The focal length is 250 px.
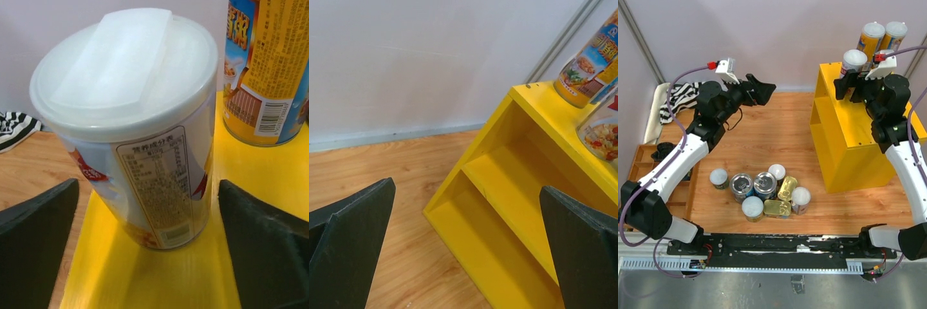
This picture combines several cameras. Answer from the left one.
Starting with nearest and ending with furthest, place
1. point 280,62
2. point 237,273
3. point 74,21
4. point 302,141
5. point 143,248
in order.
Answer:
1. point 237,273
2. point 280,62
3. point 143,248
4. point 302,141
5. point 74,21

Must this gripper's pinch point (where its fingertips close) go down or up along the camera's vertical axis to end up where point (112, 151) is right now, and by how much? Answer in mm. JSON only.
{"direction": "up", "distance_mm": 19}

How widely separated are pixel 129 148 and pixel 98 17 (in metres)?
0.469

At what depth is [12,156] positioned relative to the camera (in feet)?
2.376

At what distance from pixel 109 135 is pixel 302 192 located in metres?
0.154

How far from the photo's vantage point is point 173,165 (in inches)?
3.57

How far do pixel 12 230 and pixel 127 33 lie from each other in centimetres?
8.1

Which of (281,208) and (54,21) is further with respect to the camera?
(54,21)

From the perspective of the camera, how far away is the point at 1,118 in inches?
31.44

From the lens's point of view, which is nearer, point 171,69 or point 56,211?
point 171,69

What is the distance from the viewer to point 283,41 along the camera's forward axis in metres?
0.128

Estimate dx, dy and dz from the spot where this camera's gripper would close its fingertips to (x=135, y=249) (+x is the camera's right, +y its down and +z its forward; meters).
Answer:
(-0.009, 0.044, 0.016)

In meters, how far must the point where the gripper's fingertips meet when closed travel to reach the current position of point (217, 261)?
0.064

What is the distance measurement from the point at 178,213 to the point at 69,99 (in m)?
0.073

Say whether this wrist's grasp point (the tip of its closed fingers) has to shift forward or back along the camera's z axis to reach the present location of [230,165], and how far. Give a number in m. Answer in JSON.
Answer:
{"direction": "forward", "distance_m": 0.043}

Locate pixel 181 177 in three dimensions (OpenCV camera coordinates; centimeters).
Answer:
(1.1, 0.9, 9.9)

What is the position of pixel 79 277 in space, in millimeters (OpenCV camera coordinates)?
(-48, 78, 160)

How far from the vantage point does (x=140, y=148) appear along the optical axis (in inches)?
3.09

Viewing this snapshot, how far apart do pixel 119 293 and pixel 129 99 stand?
0.127m

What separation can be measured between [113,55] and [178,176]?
51 millimetres

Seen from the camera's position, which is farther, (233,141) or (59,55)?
(233,141)

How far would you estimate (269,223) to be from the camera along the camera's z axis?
3.26 inches

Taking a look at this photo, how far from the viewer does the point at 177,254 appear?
6.26 inches

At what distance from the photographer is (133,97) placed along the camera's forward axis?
75mm

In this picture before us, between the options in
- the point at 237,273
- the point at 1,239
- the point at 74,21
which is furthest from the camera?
the point at 74,21

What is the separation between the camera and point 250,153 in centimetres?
19.6

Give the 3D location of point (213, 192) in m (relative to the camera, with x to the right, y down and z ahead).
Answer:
(0.043, 0.028, 0.181)
